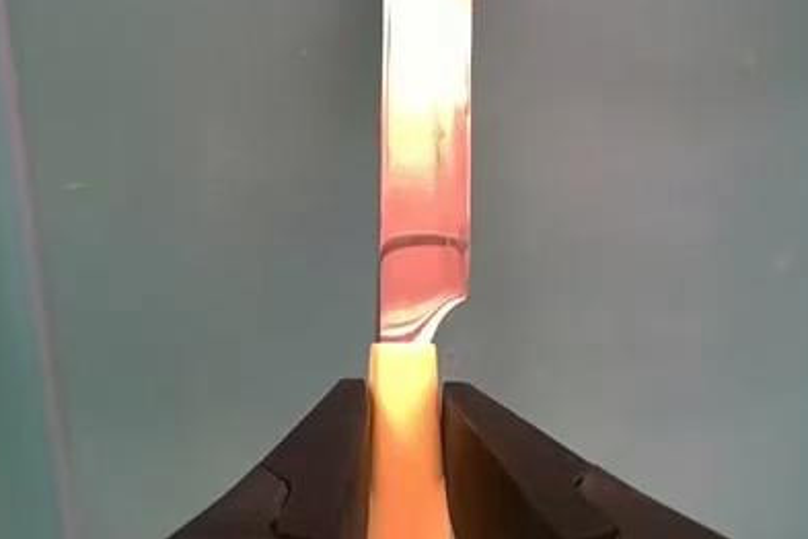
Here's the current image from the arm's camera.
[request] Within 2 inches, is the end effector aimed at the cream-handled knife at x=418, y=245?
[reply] yes
